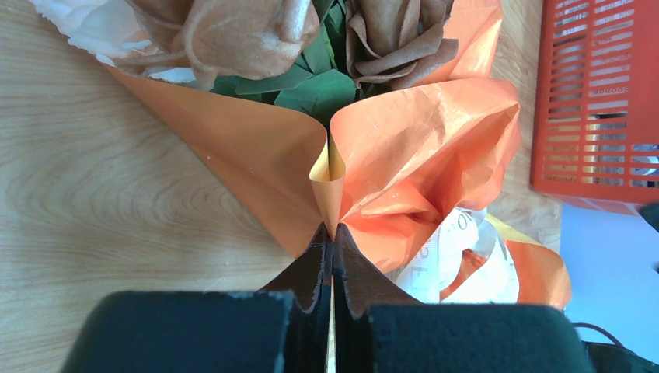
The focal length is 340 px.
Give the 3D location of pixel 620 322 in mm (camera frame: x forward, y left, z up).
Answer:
(638, -548, -255)

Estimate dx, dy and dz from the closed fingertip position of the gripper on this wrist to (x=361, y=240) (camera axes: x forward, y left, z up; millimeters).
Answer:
(9, -14, -6)

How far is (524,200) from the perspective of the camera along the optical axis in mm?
495

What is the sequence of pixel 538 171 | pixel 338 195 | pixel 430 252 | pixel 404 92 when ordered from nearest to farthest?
pixel 338 195
pixel 404 92
pixel 430 252
pixel 538 171

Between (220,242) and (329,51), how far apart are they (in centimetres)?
10.2

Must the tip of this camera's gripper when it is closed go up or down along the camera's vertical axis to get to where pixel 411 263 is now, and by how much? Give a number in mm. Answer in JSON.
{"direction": "down", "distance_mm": 22}

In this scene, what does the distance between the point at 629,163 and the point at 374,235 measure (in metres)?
0.439

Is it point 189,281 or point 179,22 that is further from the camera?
point 189,281

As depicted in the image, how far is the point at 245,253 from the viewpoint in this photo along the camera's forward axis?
17.4 centimetres

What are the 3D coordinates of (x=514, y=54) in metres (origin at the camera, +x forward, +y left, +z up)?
(0.446, -0.240, 0.183)

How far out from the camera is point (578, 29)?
48.0 cm

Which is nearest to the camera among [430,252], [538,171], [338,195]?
[338,195]

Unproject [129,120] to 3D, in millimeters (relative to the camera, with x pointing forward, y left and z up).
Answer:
(135, 83, 28)

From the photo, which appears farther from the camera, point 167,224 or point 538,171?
point 538,171

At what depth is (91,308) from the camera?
12.8 centimetres

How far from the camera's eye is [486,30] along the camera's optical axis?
0.528 ft

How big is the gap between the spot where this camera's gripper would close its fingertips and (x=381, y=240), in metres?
0.029

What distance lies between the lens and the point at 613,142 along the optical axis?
43.4 cm

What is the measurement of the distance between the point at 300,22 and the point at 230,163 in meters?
0.076

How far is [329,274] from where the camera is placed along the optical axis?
0.095 meters

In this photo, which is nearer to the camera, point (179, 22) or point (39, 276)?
point (179, 22)

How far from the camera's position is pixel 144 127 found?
0.139m

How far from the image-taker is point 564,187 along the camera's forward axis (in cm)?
47.4

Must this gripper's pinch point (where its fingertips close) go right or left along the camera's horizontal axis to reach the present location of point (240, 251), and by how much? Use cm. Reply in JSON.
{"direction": "left", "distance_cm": 4.7}

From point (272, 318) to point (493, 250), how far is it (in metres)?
0.200

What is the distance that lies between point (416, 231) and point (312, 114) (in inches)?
3.43

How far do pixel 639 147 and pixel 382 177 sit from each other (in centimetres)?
45.0
